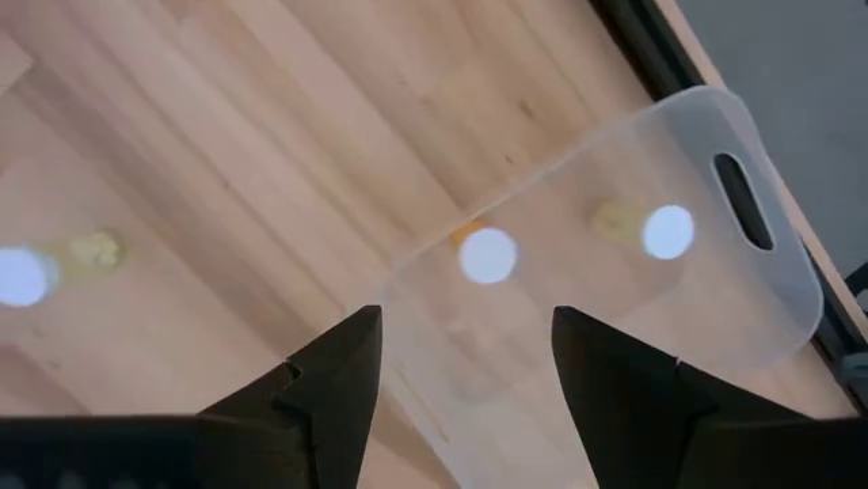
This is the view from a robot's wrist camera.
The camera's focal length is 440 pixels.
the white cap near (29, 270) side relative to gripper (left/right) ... Left
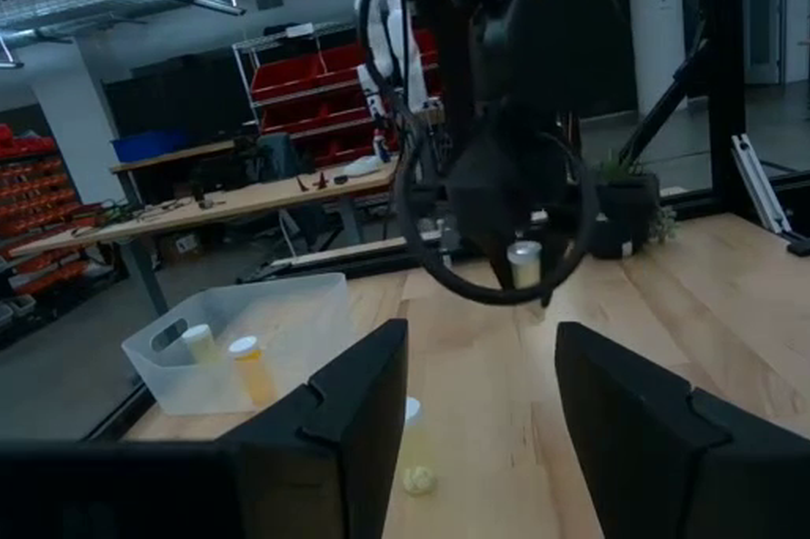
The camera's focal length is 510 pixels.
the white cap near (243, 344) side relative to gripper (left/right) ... Left
